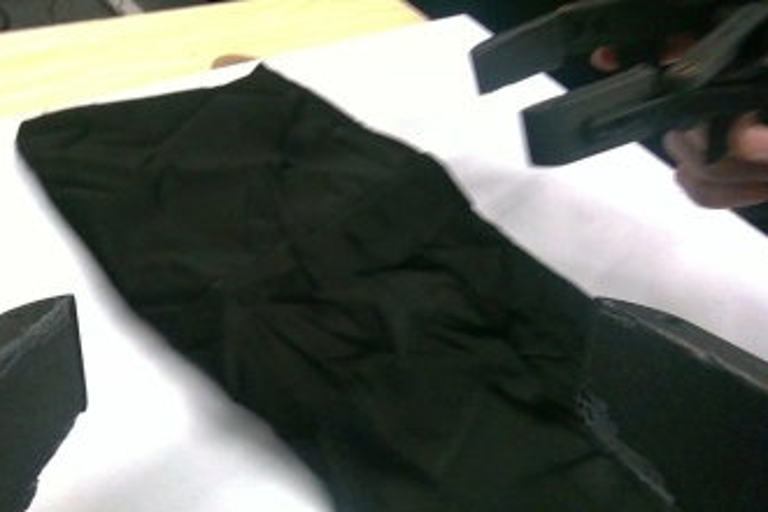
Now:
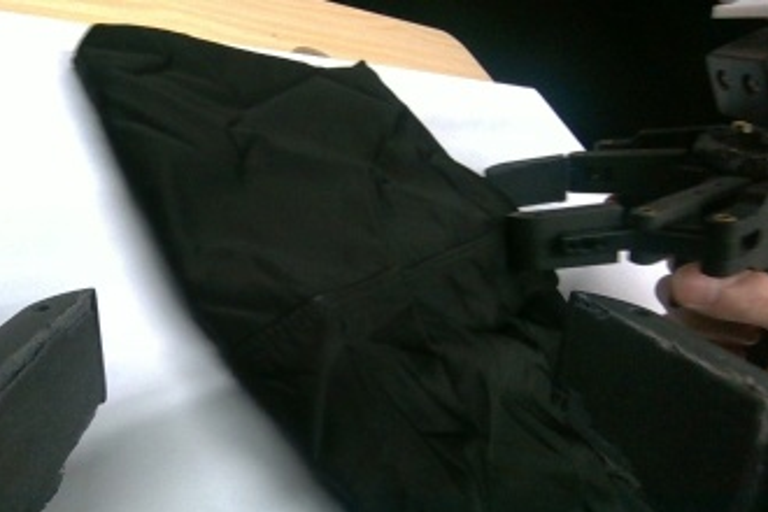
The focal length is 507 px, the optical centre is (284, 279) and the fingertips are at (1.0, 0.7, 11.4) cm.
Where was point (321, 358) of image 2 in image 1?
[224, 326]
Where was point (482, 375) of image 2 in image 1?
[374, 307]
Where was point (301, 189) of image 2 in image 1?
[208, 199]
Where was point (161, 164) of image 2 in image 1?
[92, 213]
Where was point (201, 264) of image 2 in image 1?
[133, 280]
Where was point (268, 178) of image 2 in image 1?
[180, 197]
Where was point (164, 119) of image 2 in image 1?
[89, 178]
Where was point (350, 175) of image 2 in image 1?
[252, 172]
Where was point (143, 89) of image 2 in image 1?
[68, 160]
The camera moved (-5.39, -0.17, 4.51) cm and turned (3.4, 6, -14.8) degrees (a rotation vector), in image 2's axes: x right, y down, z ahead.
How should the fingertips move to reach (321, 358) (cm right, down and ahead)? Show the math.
In image 1: (224, 326)
Lens distortion: small
Corrected for the turn = (224, 326) rotated by (-3.4, -6, 14.8) degrees = (155, 333)
Disparity in x = 155 − 321 = -166 px
Pixels from centre = 155 − 284 = -129 px
Depth = (focal length × move right − pixels from centre × move ahead) ÷ disparity = (507 × (-5.39) − (-129) × 4.51) ÷ (-166) = (-2732.73 − (-581.79)) ÷ (-166) = -2150.94 ÷ (-166) = 13.0 cm
Right of the camera = (x − centre x) × depth ÷ focal length = (321 − 284) × 13.0 ÷ 507 = 0.9 cm
Down from the camera = (y − centre y) × depth ÷ focal length = (358 − 279) × 13.0 ÷ 507 = 2.0 cm
Offset = (right, down, depth) − fingertips = (0.9, 2.0, 13.0) − (1.0, 0.7, 11.4) = (-0.1, 1.3, 1.6) cm
Would closing now pinch that exact spot? maybe
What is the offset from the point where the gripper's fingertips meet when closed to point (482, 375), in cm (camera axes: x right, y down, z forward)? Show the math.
In image 1: (374, 307)
Lens distortion: small
Corrected for the turn = (374, 307) rotated by (-3.4, -6, 14.8) degrees = (307, 352)
Disparity in x = 307 − 482 = -175 px
Pixels from centre = 307 − 284 = 23 px
Depth = (focal length × move right − pixels from centre × move ahead) ÷ disparity = (507 × (-5.39) − 23 × 4.51) ÷ (-175) = (-2732.73 − 103.73) ÷ (-175) = -2836.46 ÷ (-175) = 16.2 cm
Right of the camera = (x − centre x) × depth ÷ focal length = (482 − 284) × 16.2 ÷ 507 = 6.3 cm
Down from the camera = (y − centre y) × depth ÷ focal length = (375 − 279) × 16.2 ÷ 507 = 3.1 cm
Offset = (right, down, depth) − fingertips = (6.3, 3.1, 16.2) − (1.0, 0.7, 11.4) = (5.3, 2.4, 4.8) cm
Would closing now pinch that exact spot? no
